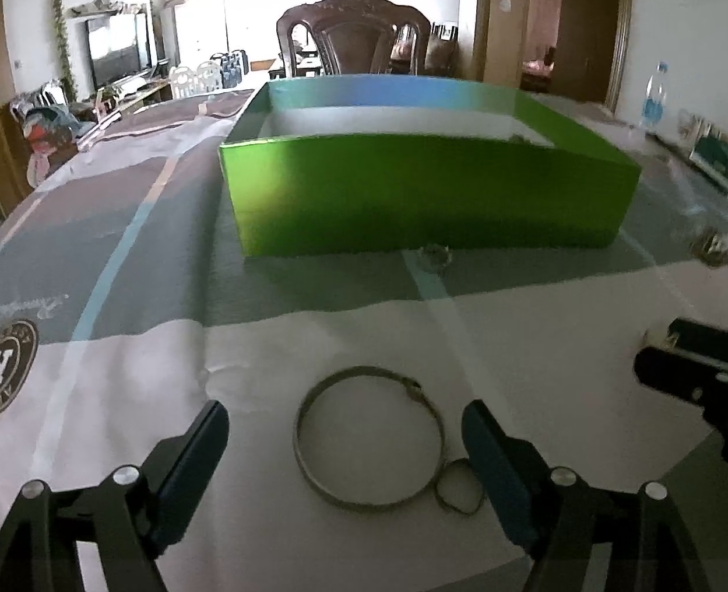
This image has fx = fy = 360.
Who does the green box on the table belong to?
I can't tell from the photo who owns the green box.
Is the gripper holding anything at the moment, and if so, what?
Nothing, it looks empty
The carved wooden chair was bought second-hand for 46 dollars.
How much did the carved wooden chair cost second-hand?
The carved wooden chair cost 46 dollars.
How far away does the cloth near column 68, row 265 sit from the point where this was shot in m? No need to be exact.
0.20 metres
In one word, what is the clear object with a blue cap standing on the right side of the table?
Bottle
